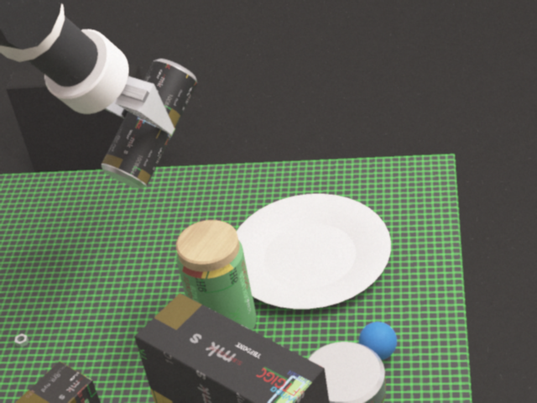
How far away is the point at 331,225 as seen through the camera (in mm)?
1328

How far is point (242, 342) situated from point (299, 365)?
0.056m

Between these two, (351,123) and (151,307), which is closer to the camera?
(151,307)

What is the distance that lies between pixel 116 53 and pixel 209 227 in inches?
8.28

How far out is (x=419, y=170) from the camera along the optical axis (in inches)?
54.70

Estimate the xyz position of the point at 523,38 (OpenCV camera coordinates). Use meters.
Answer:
(0.729, -0.467, 3.182)

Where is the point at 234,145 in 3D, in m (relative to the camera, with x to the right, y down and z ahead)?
(-0.091, -0.150, 2.979)

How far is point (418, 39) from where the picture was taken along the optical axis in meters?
3.241

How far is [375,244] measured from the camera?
1.283 m

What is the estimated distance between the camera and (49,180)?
1.467 m

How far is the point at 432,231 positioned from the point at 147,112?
39.7 centimetres

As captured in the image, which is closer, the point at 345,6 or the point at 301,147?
the point at 301,147

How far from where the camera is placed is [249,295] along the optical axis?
46.93 inches

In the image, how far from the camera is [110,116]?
285.1 cm

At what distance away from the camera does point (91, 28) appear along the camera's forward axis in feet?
11.523

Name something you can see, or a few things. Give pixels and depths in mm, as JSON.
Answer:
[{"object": "plate", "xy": [313, 250], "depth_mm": 1300}, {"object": "can", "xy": [351, 373], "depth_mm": 1118}]

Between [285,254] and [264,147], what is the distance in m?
1.670

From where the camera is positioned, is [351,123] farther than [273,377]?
Yes
